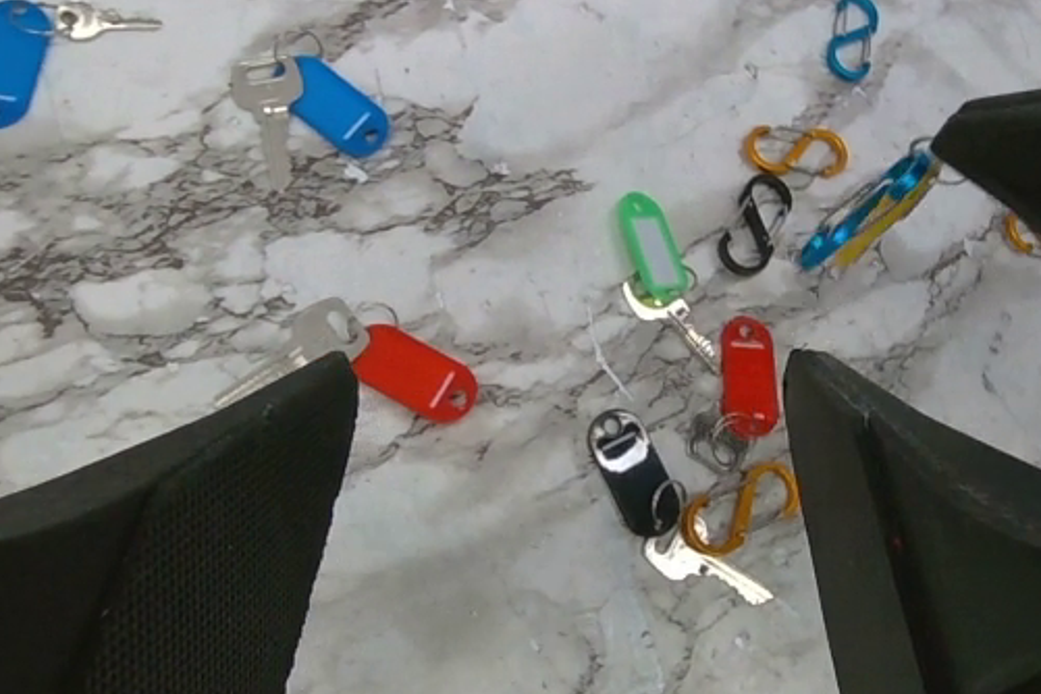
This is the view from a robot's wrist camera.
Query: With x increasing rightward in the image, would sorting the list [the silver key @ (323, 329), the orange clip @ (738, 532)] by descending x leave it unchanged?
1. no
2. yes
Result: 1
Query: Which side of the orange clip, left or right from the camera's view, can a gripper come in from sideways with no risk of bumping the blue-tagged key @ (13, 30)?
1. left
2. right
Result: 2
Query: Sweeping the gripper from the image's right edge toward its left edge, which object does it meet first, the blue-tagged key @ (13, 30) or the silver key @ (323, 329)?
1. the blue-tagged key
2. the silver key
Result: 2
